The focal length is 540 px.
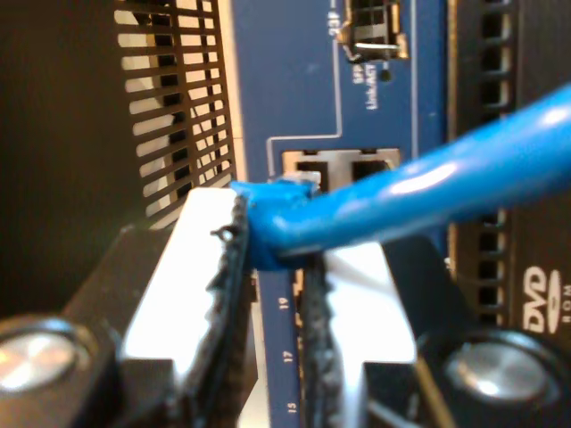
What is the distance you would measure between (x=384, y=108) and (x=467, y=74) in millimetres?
19

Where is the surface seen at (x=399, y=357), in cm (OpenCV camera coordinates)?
(1.3, 1.7, 6.5)

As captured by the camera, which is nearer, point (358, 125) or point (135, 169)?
point (358, 125)

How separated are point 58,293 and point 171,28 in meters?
0.218

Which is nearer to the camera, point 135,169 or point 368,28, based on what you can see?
point 368,28

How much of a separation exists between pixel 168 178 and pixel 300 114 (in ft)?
0.980

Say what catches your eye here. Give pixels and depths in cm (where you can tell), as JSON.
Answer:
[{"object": "blue switch", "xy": [294, 80], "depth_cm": 11.1}, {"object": "cable", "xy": [419, 184]}]

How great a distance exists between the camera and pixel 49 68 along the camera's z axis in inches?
10.83

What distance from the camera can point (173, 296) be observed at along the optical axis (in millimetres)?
76

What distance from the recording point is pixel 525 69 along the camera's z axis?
0.090m

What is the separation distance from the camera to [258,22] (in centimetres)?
10.9

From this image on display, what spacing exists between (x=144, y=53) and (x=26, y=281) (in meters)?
0.174

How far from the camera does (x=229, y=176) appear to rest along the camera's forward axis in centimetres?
52.2

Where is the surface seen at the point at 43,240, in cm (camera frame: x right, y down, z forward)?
(-12.4, 1.4, 27.3)

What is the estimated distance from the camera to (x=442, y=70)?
0.103m

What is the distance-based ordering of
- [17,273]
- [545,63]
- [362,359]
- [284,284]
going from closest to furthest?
[362,359]
[545,63]
[284,284]
[17,273]

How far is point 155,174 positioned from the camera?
0.379 metres

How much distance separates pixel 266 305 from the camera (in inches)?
5.12
